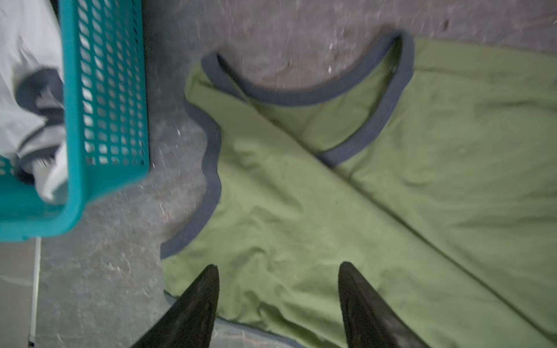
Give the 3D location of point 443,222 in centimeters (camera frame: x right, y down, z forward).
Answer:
(16.4, 4.9, 19.2)

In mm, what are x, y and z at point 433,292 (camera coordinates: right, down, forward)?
(156, 115, 194)

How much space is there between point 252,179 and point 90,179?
0.143 m

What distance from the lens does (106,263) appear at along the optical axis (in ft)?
0.862

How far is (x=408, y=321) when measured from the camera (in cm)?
19.8

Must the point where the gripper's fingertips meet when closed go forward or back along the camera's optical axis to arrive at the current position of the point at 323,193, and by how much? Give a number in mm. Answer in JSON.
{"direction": "forward", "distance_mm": 115}

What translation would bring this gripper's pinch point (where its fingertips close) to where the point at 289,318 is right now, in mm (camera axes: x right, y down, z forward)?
(14, 106, 124)

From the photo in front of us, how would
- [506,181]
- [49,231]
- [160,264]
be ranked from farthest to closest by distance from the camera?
[160,264]
[506,181]
[49,231]

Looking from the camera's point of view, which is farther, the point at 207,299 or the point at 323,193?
the point at 323,193

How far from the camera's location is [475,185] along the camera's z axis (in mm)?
189

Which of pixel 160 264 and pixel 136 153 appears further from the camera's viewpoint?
pixel 160 264

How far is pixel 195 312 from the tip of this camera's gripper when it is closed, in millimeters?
40

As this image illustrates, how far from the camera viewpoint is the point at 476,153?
0.189 m

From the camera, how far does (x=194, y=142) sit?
24.0 centimetres

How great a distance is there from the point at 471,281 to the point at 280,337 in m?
0.203

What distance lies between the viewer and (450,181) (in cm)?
19.2

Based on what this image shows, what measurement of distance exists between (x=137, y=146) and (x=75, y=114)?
0.263 feet

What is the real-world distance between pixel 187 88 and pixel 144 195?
0.459 feet

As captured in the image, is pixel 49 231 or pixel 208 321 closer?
pixel 208 321

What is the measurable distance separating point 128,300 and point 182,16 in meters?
0.352

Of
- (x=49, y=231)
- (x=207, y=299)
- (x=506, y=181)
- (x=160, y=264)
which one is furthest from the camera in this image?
(x=160, y=264)

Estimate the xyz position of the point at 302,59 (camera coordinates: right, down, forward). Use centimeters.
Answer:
(2.8, -11.5, 21.9)

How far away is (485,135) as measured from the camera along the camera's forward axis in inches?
7.40

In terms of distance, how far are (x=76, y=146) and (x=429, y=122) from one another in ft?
1.027

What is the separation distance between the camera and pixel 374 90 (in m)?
0.205

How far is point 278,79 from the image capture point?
0.731 feet

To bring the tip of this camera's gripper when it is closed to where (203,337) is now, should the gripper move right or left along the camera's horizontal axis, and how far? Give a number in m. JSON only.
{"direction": "left", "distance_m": 0.030}
